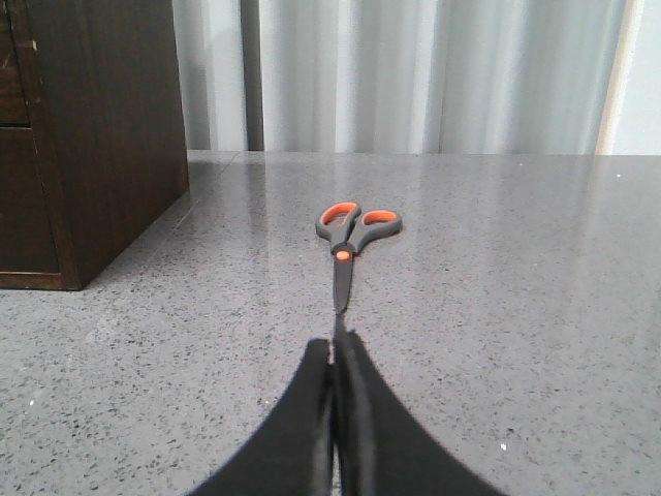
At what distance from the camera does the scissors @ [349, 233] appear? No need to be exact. It's 45 centimeters away.
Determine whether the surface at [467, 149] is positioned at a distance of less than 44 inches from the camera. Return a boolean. true
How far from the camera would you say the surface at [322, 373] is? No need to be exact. I'd estimate 9 centimeters.
